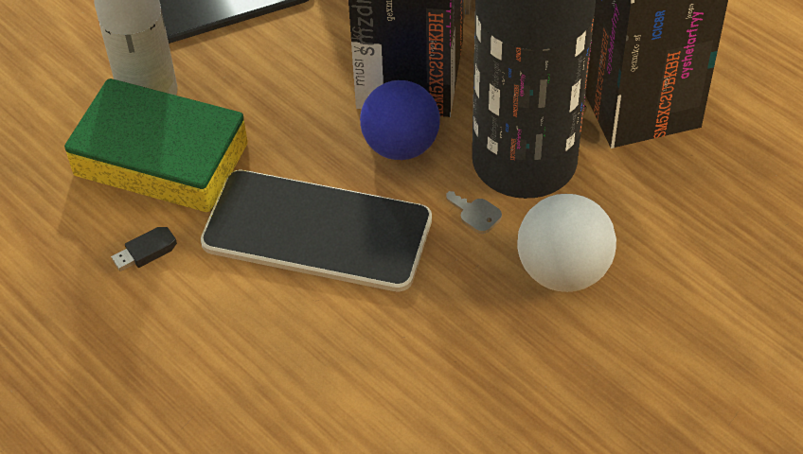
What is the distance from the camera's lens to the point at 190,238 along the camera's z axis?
1.03 meters

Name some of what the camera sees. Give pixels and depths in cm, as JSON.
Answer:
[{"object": "plug", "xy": [145, 248], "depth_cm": 101.3}, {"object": "phone", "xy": [317, 230], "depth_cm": 101.9}]

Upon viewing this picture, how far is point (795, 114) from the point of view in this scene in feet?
3.55

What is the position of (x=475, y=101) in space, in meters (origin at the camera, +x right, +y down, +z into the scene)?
(0.050, -0.085, 1.003)

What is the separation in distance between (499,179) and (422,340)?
0.14 m

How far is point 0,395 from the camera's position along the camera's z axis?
95.4 cm

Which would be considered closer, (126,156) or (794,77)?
(126,156)

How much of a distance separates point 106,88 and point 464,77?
26.4 centimetres

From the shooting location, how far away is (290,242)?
1013 millimetres

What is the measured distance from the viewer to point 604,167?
105.7 cm

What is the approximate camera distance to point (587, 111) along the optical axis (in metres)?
1.09

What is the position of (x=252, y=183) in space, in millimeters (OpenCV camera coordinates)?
(-105, -30, 1045)

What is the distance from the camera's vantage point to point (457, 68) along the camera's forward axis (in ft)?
3.65

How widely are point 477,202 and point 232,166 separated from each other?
17.7 cm

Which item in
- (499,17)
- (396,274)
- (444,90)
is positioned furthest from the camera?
(444,90)

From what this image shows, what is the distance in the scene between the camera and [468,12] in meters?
1.15

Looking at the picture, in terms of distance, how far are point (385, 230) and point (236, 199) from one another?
0.11 metres
